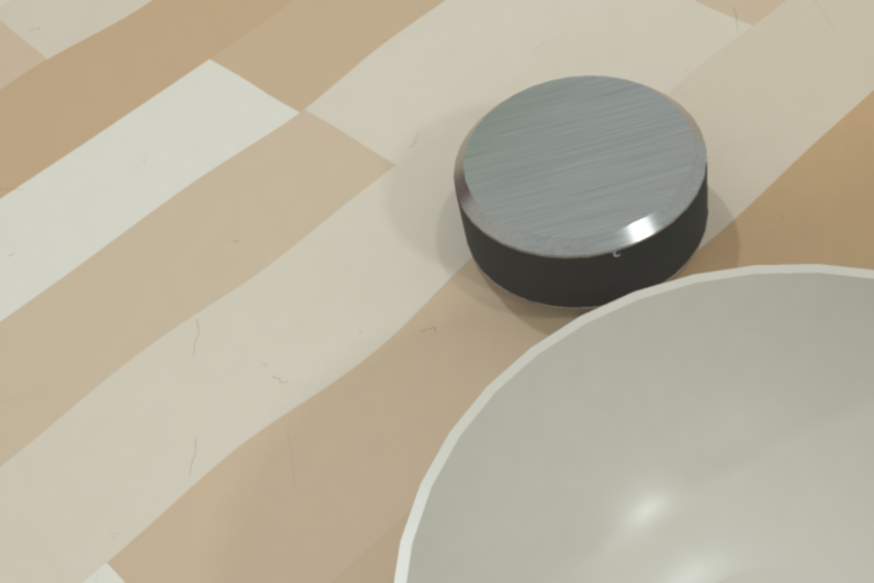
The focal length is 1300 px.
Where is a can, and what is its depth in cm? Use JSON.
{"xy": [583, 190], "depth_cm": 42.4}
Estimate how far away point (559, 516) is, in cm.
35.9
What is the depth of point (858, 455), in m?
0.362
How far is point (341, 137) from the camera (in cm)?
51.4
